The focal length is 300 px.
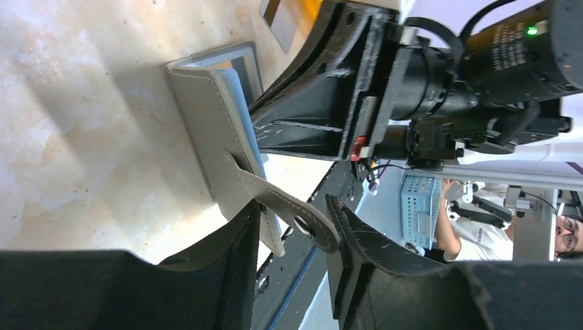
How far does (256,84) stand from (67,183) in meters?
0.147

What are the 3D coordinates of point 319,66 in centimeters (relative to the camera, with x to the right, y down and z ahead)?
(1.4, -6.2, 18.7)

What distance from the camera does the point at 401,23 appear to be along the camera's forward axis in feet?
0.579

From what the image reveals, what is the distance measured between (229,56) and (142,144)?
91 millimetres

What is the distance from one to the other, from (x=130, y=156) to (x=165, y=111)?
0.035 meters

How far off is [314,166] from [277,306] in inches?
6.34

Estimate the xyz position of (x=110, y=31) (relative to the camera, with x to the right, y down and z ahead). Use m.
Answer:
(-0.093, -0.067, 0.147)

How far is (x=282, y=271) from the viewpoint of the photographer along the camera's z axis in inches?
12.33

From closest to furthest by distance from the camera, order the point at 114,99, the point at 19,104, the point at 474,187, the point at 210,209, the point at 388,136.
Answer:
the point at 19,104, the point at 114,99, the point at 210,209, the point at 388,136, the point at 474,187

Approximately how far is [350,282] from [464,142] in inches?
9.85

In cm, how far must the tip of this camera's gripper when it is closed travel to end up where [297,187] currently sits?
18.2

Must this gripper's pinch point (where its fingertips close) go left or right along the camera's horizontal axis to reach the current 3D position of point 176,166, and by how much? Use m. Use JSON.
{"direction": "left", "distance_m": 0.077}

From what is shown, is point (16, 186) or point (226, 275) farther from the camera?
point (16, 186)

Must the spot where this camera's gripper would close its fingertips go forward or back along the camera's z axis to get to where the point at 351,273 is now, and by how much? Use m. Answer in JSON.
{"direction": "back", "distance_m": 0.067}

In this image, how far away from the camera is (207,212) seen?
0.710 feet

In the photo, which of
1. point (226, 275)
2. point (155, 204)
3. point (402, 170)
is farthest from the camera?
point (402, 170)

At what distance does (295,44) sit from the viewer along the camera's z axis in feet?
0.990

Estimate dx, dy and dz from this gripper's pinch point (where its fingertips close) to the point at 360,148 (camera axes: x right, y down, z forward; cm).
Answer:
(4.4, -3.0, 5.6)

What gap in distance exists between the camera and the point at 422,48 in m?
0.205

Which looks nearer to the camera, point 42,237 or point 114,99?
point 42,237

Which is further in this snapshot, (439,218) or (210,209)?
(439,218)

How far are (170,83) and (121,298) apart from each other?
0.171 m

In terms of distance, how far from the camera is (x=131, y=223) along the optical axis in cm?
16.6

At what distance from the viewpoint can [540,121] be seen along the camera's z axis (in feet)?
0.819

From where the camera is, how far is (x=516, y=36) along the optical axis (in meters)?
0.173

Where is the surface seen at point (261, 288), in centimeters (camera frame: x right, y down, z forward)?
(-3.3, 11.8, 28.4)

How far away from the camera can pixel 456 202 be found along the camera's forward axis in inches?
54.82
